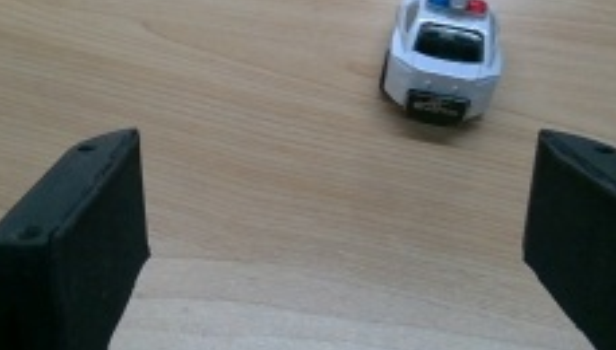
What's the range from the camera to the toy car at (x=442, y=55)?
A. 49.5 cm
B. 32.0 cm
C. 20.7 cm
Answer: C. 20.7 cm
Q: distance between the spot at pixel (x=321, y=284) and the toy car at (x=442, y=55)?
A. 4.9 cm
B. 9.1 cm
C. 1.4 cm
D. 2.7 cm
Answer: B. 9.1 cm
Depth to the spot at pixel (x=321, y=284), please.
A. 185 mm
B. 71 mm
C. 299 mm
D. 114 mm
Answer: A. 185 mm
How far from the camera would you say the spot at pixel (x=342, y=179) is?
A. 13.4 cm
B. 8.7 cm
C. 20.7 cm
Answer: C. 20.7 cm
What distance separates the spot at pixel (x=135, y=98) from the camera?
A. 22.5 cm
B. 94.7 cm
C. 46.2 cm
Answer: A. 22.5 cm
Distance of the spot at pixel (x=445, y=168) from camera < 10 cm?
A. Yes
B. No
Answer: B. No
